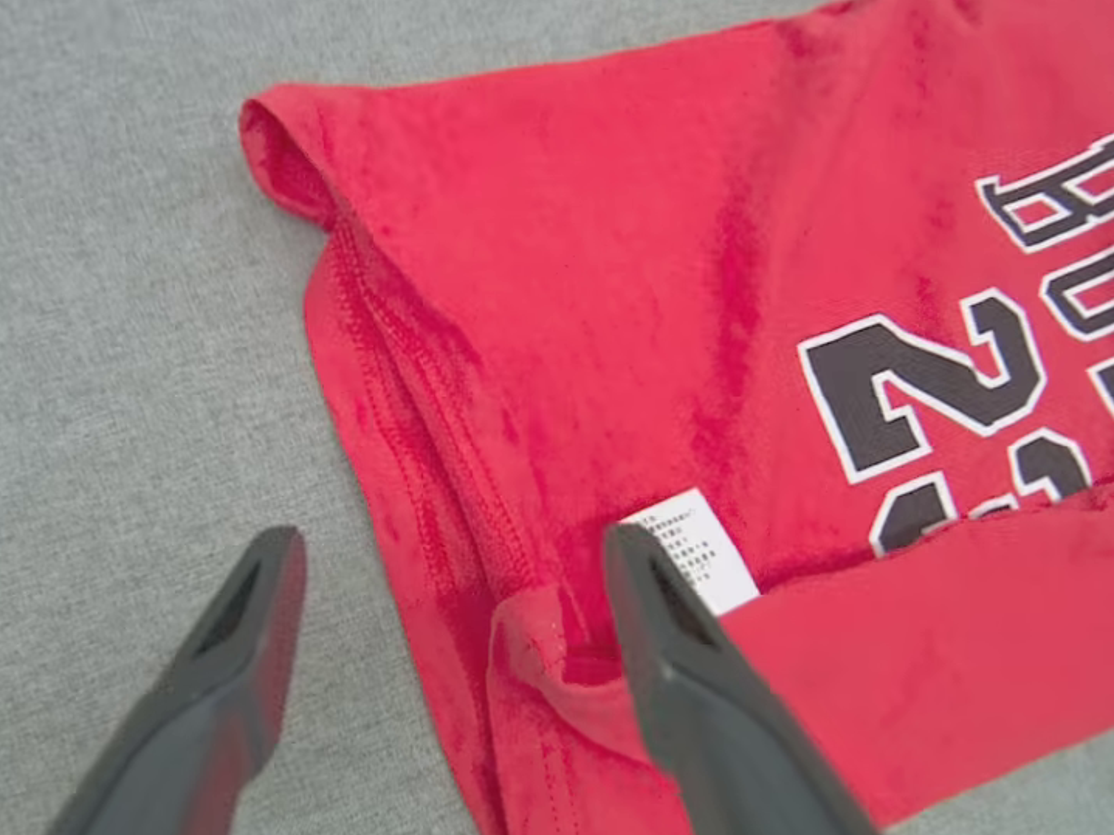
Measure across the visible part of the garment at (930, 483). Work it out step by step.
Physical span ≈ 23.0 cm
Edge pixels: (778, 20), (1023, 763)
Span in pixels = √((1023 − 778)² + (763 − 20)²) = 782 px
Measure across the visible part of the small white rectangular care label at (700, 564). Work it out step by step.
Physical span ≈ 3.1 cm
Edge pixels: (660, 502), (729, 609)
Span in pixels = √((729 − 660)² + (609 − 502)²) = 127 px
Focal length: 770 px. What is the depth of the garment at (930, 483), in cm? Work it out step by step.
Distance from the camera = focal length × physical span ÷ span in pixels = 770 × 23.0 ÷ 782 = 22.6 cm
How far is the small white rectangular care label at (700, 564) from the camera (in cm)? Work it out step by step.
Distance from the camera = focal length × physical span ÷ span in pixels = 770 × 3.1 ÷ 127 = 18.8 cm
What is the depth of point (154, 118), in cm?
21.0
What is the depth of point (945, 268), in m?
0.230
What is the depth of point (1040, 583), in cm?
20.9
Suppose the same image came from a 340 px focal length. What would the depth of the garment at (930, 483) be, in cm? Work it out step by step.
Distance from the camera = focal length × physical span ÷ span in pixels = 340 × 23.0 ÷ 782 = 10.0 cm
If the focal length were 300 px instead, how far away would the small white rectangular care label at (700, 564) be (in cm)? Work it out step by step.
Distance from the camera = focal length × physical span ÷ span in pixels = 300 × 3.1 ÷ 127 = 7.3 cm
